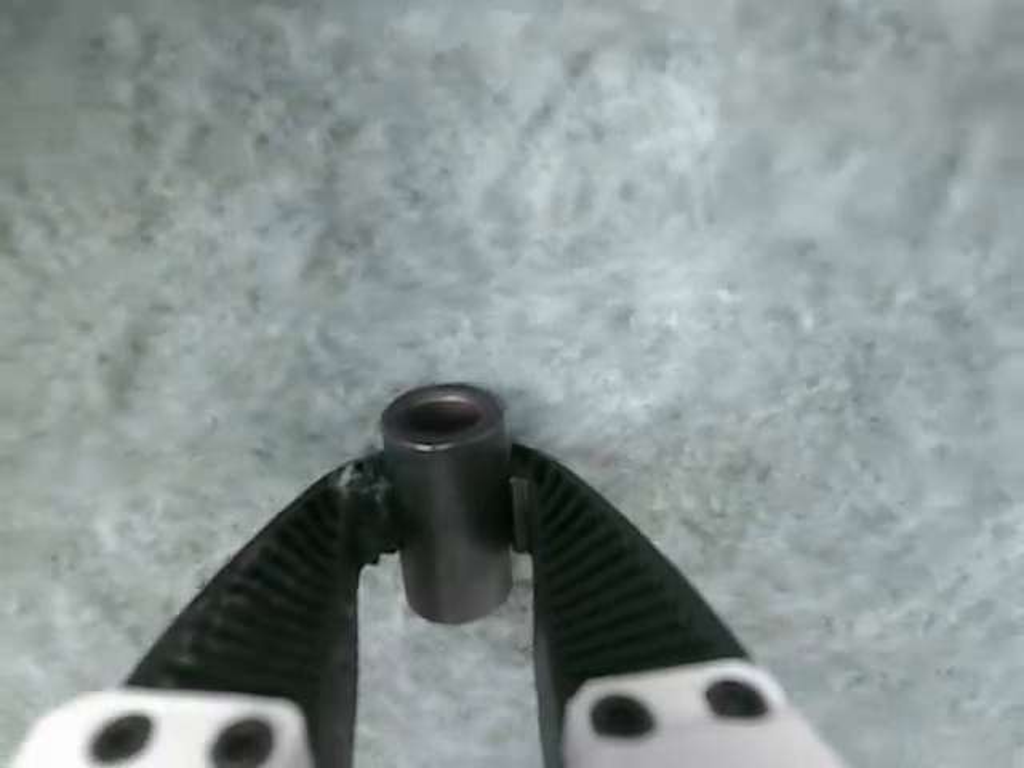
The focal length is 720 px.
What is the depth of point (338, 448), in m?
0.114
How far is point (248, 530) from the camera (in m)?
0.119
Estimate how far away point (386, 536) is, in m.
0.110
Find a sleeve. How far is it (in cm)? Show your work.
Pixel: (447, 528)
Endpoints: (443, 384), (456, 622)
Size in pixels = √((456 − 443)² + (622 − 384)²) = 238 px
Actual size ≈ 3.9 cm
Depth = focal length × actual size ÷ size in pixels = 720 × 3.9 ÷ 238 = 11.8 cm
